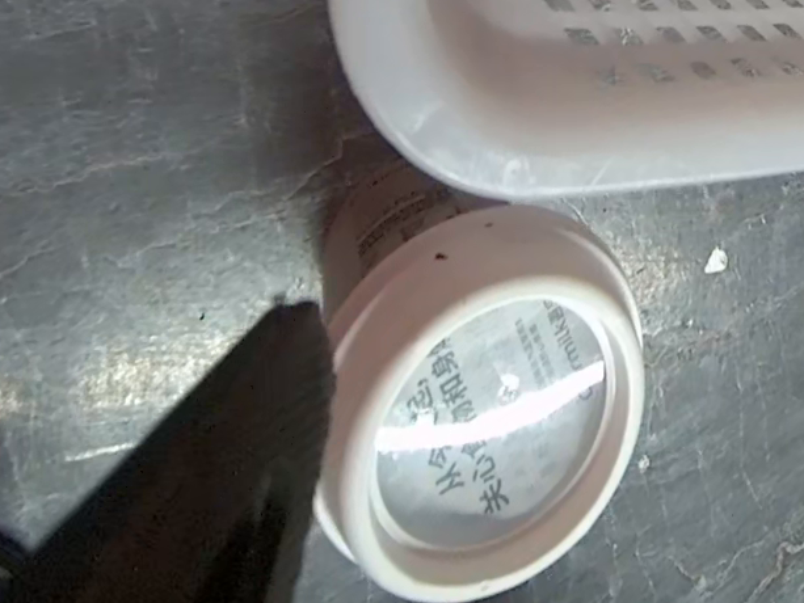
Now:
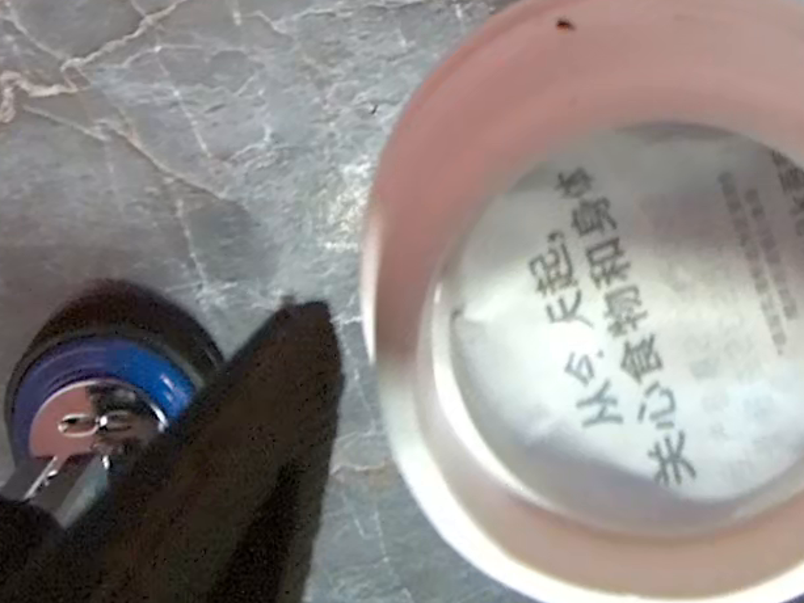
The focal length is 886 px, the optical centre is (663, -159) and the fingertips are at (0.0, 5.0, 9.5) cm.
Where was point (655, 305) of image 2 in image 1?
[481, 408]
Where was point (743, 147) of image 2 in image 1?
[531, 303]
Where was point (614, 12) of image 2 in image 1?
[468, 244]
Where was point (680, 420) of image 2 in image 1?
[497, 472]
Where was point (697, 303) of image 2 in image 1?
[504, 400]
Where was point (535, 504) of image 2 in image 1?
[420, 546]
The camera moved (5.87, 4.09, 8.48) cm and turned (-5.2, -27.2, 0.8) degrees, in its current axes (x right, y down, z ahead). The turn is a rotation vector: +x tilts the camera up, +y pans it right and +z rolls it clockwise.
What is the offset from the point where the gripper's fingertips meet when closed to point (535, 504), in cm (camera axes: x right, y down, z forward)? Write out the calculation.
Match in image 1: (420, 546)
Lens distortion: small
Without the rotation = (420, 546) rotated by (5.2, 27.2, -0.8) degrees = (860, 416)
Disparity in x = 860 - 535 = 325 px
Pixels from centre = 860 - 663 = 197 px
Depth = (focal length * move right - pixels from centre * move ahead) / disparity = (886 * 5.87 - 197 * 8.48) / 325 = (5200.82 - 1670.56) / 325 = 3530.26 / 325 = 10.9 cm
Right of the camera ≈ -1.6 cm
Down from the camera ≈ 7.7 cm
From the fingertips = (right, down, depth) - fingertips = (-1.6, 7.7, 10.9) - (0.0, 5.0, 9.5) = (-1.6, 2.7, 1.4) cm
Between the fingers? no
